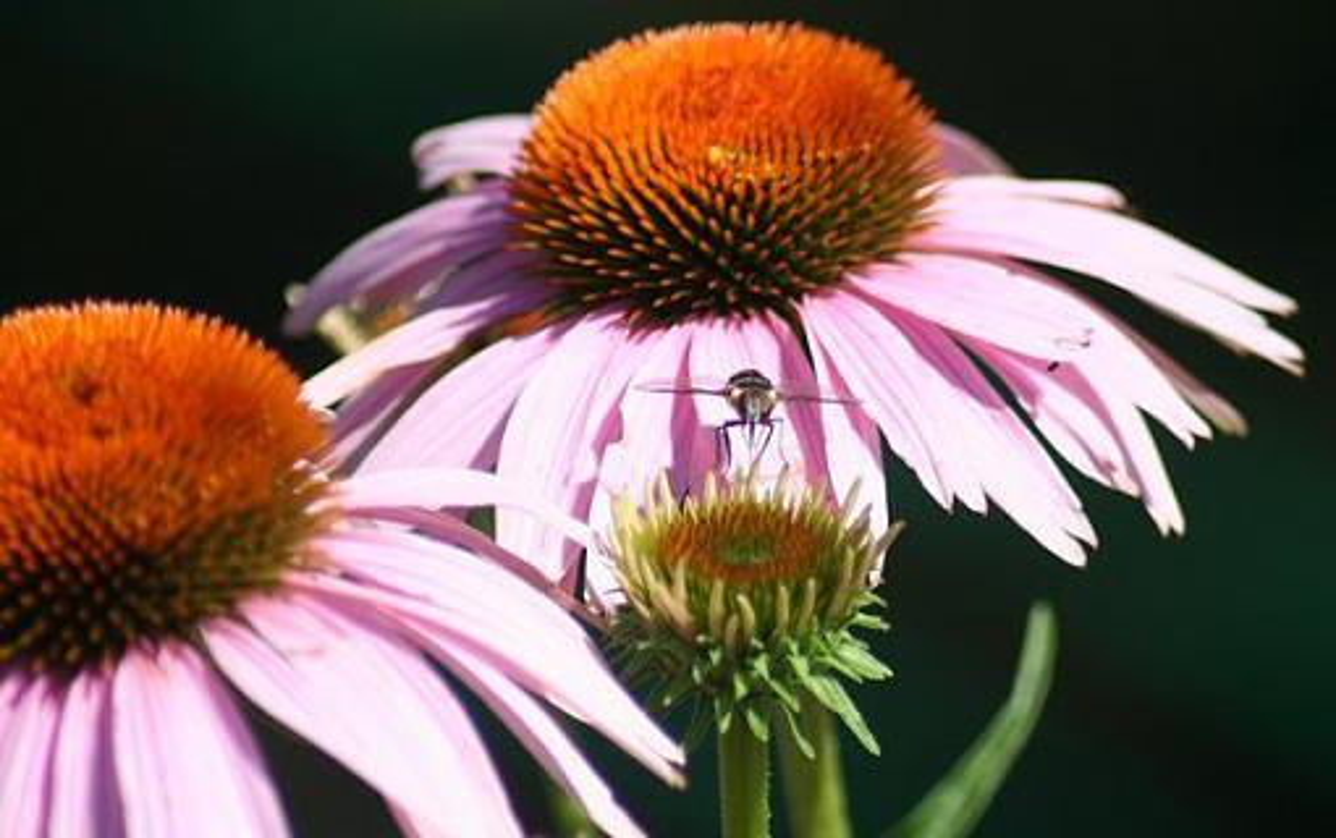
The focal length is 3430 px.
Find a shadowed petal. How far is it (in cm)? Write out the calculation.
Location: (493, 627)
Opposite edges: (326, 538), (677, 747)
Apparent span = √((677 - 326)² + (747 - 538)²) = 409 px
Real span ≈ 2.8 cm
Distance = focal length · real span / apparent span = 3430 · 2.8 / 409 = 23.5 cm
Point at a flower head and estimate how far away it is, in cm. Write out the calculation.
Location: (776, 284)
Opposite edges: (336, 260), (1295, 346)
Apparent span = √((1295 - 336)² + (346 - 260)²) = 963 px
Real span ≈ 8.0 cm
Distance = focal length · real span / apparent span = 3430 · 8.0 / 963 = 28.5 cm
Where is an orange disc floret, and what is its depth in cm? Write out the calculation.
Location: (721, 171)
Opposite edges: (512, 208), (931, 140)
Apparent span = √((931 - 512)² + (208 - 140)²) = 424 px
Real span ≈ 3.6 cm
Distance = focal length · real span / apparent span = 3430 · 3.6 / 424 = 29.1 cm
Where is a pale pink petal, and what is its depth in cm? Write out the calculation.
Location: (1119, 265)
Opposite edges: (939, 202), (1300, 352)
Apparent span = √((1300 - 939)² + (352 - 202)²) = 391 px
Real span ≈ 3.3 cm
Distance = focal length · real span / apparent span = 3430 · 3.3 / 391 = 28.9 cm
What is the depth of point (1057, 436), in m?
0.272
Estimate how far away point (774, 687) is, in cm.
24.2
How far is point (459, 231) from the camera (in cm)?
31.4
